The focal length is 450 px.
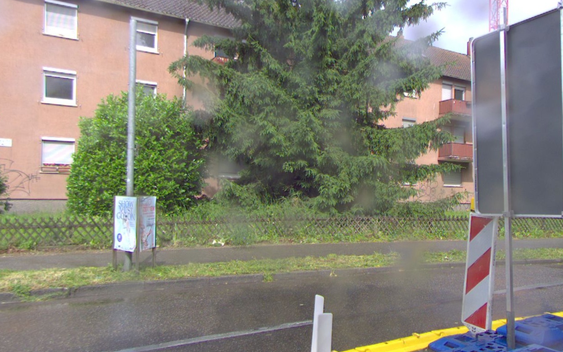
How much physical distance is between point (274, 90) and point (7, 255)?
8.39m

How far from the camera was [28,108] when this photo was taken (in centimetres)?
1893

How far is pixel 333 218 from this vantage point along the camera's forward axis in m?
13.8

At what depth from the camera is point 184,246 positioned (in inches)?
414

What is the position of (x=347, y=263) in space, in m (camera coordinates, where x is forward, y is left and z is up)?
(8.42, -1.24, -1.58)

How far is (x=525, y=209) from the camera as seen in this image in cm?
394

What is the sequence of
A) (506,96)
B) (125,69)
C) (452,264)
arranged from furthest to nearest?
1. (125,69)
2. (452,264)
3. (506,96)

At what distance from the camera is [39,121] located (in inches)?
753

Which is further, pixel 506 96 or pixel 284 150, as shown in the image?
pixel 284 150

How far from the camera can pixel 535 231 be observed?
3.90 m

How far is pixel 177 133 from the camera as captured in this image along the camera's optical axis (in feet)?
52.4

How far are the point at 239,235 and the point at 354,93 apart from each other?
6.02 m

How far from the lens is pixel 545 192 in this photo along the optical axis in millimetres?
3668

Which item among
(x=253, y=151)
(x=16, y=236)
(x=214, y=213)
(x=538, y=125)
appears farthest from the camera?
(x=253, y=151)

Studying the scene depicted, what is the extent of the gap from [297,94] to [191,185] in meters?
5.00

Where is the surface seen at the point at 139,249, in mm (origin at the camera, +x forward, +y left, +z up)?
(7190, 2237, -1112)

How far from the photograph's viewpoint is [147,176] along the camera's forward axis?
50.1 feet

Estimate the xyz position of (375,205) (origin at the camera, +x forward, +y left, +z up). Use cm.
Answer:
(1401, -295, -88)

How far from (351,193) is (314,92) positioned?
3.45 meters

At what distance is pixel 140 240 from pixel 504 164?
556 cm

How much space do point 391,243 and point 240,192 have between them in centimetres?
539

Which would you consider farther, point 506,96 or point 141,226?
point 141,226

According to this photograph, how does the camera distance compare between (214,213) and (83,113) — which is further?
(83,113)
